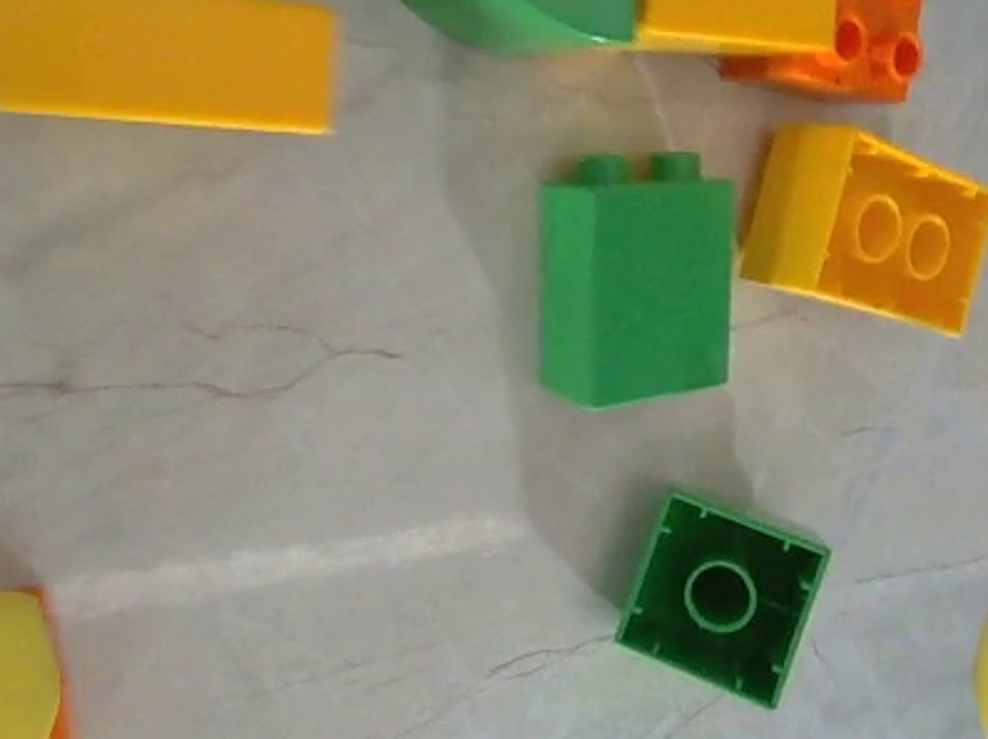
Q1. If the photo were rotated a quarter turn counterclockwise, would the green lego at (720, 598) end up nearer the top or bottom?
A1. top

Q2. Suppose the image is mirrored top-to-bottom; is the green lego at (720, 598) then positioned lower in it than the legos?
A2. no

